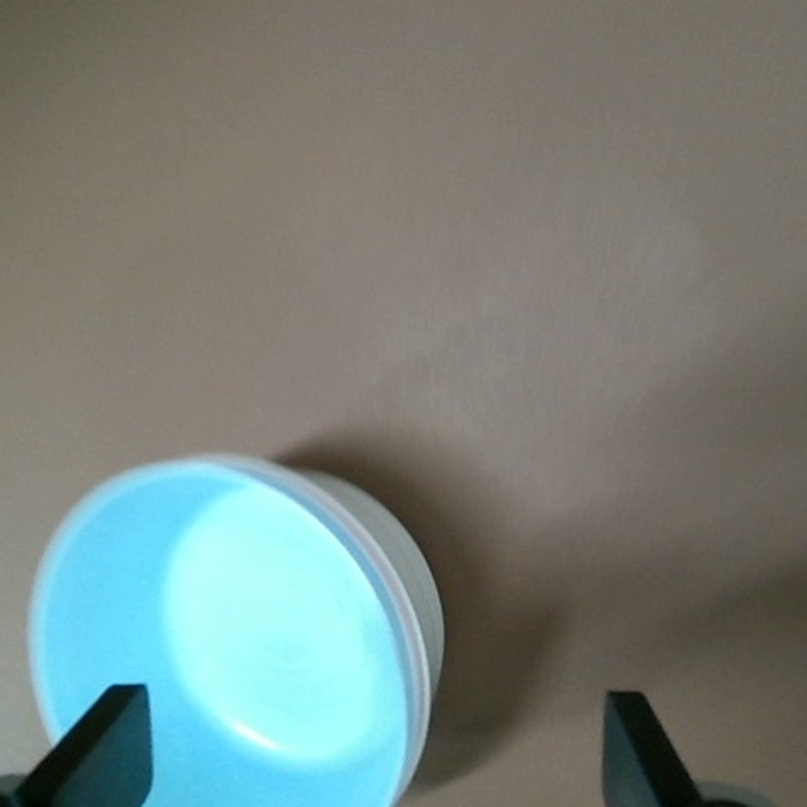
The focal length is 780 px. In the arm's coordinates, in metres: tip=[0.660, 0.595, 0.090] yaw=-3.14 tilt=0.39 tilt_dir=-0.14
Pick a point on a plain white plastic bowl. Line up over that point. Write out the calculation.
Plain white plastic bowl: pixel (239, 585)
Going straight down, the gripper lands at: (504, 592)
Offset right in the picture: about -0.087 m
Offset up in the picture: about -0.001 m
Picture right, in the arm's axes = (cos(yaw), sin(yaw)) = (cos(-3.14), sin(-3.14)) = (-1.000, -0.002)
Picture up, in the arm's axes = (-sin(yaw), cos(yaw)) = (0.002, -1.000)
Move = offset right * picture right + offset up * picture up = -0.087 * (-1.000, -0.002) + (-0.001) * (0.002, -1.000) = (0.087, 0.001) m
New position = tip + move = (0.660, 0.595) + (0.087, 0.001) = (0.747, 0.596) m
Distance to move = sqrt(0.087^2 + 0.001^2) = 0.087 m
Already lined up (within 0.02 m)? 0.087 >= 0.02, so no
